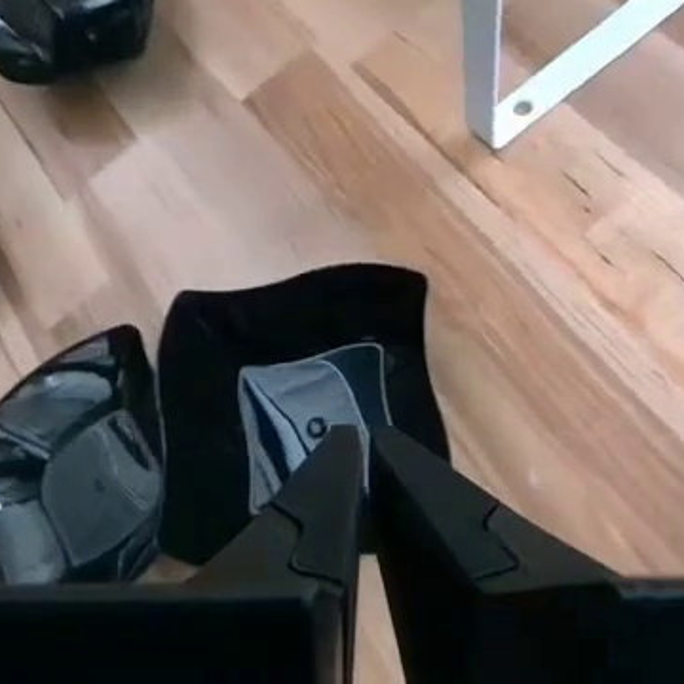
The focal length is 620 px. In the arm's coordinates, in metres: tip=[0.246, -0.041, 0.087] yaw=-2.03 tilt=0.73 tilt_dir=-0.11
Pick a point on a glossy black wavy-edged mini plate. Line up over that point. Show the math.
Glossy black wavy-edged mini plate: at (57, 477)
Where the gripper would land: (436, 494)
Gap right in the image ≈ -0.129 m
Gap up in the image ≈ 0.005 m
Image right, in the arm's axes = (cos(yaw), sin(yaw)) = (cos(-2.03), sin(-2.03)) = (-0.443, -0.896)
Image up, in the arm's axes = (-sin(yaw), cos(yaw)) = (0.896, -0.443)
Move = gap right × image right + gap up × image up = -0.129 × (-0.443, -0.896) + 0.005 × (0.896, -0.443) = (0.062, 0.113) m
Goal = tip + move = (0.246, -0.041) + (0.062, 0.113) = (0.308, 0.072) m
Length of the move = √(0.062² + 0.113²) = 0.129 m
Already lined up (within 0.02 m)? 0.129 ≥ 0.02, so no
